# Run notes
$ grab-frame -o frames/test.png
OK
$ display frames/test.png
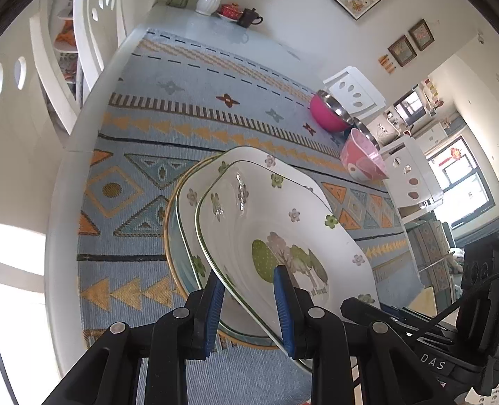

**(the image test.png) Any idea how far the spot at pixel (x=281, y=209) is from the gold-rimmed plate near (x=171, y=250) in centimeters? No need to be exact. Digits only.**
11

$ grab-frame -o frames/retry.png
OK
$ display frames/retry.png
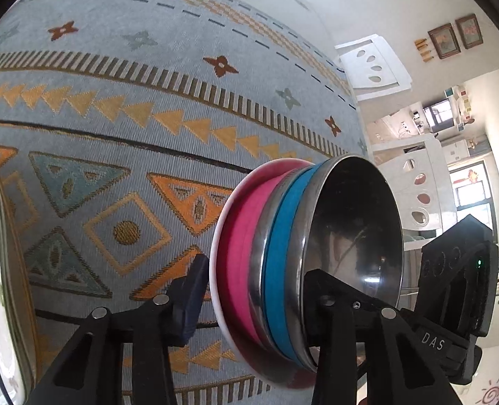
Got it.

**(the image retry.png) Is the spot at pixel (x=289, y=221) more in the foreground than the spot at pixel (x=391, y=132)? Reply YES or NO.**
YES

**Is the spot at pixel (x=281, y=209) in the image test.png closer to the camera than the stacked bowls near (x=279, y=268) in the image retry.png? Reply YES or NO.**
NO

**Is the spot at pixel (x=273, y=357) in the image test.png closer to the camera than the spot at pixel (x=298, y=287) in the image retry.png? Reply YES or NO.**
NO

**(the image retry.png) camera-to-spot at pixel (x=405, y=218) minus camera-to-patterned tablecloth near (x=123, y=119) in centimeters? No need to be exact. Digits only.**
41

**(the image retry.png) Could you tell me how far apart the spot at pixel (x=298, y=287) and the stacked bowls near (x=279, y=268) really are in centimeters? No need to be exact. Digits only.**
1

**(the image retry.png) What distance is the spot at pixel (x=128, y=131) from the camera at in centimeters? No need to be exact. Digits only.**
14

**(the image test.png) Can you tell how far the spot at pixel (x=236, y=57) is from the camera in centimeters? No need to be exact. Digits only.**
46

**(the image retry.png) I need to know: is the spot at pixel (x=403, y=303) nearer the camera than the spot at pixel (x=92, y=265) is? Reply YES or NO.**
NO

